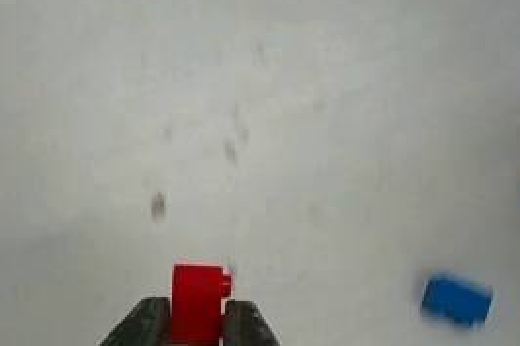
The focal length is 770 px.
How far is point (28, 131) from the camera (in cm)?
19.9
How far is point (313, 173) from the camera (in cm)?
21.0
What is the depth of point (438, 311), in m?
0.208
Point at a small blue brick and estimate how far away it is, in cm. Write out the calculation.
Location: (454, 300)
Edges: (427, 290), (488, 312)
Apparent span = √((488 − 427)² + (312 − 290)²) = 65 px
Physical span ≈ 1.7 cm
Distance from the camera = focal length × physical span / apparent span = 770 × 1.7 / 65 = 20.1 cm
